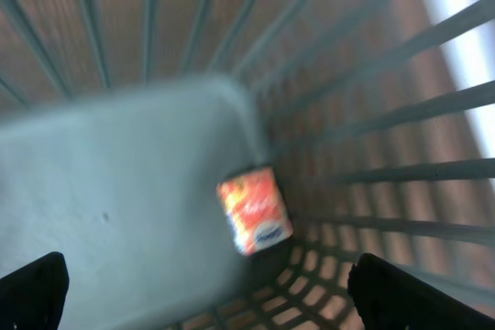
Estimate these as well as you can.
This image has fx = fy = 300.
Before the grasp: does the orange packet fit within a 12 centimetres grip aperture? Yes.
